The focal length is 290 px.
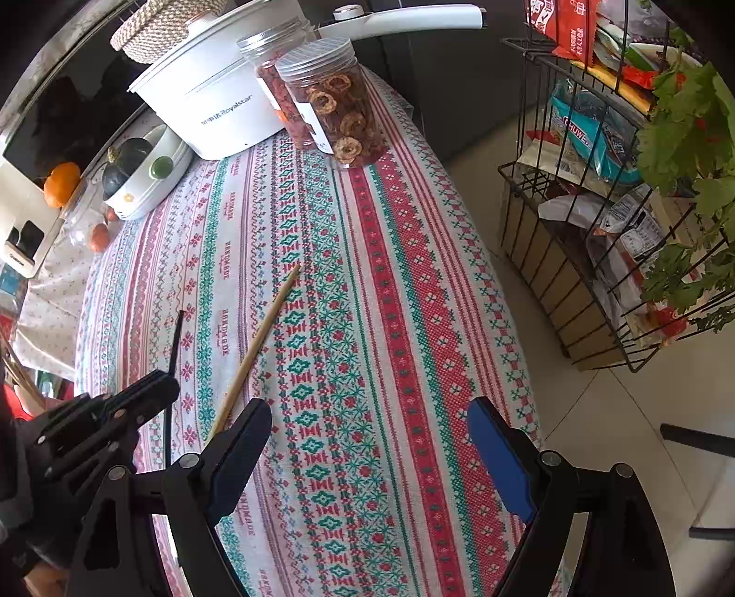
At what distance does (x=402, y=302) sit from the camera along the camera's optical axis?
0.597 feet

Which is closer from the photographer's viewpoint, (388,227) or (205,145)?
(388,227)

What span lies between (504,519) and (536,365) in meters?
0.37

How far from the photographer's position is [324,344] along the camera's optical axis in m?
0.18

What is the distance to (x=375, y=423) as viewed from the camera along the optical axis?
0.16 meters

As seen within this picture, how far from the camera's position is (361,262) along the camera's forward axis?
0.20 metres

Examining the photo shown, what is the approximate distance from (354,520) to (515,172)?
404 mm

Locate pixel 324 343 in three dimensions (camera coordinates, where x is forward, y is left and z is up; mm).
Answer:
(185, 28, -29)

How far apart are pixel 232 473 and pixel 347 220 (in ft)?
0.63

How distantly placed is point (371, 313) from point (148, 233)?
0.35 m

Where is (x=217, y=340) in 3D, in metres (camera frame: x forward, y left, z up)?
(0.211, 0.123, -0.032)

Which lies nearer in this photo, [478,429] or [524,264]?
[478,429]

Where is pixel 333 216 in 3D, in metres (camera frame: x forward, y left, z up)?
(0.227, 0.028, 0.067)

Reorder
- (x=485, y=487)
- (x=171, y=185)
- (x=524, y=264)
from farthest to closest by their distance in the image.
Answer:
(x=524, y=264)
(x=171, y=185)
(x=485, y=487)

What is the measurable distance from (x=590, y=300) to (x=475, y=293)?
20.0 cm

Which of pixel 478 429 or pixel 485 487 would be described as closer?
pixel 478 429

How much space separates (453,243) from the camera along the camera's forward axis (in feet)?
0.62

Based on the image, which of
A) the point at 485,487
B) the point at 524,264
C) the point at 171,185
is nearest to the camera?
the point at 485,487

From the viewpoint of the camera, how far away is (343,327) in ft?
0.61

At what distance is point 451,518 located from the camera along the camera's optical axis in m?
0.12

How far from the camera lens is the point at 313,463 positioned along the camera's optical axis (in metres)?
0.16

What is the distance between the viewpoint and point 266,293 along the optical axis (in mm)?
215

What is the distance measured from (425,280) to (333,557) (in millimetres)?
193
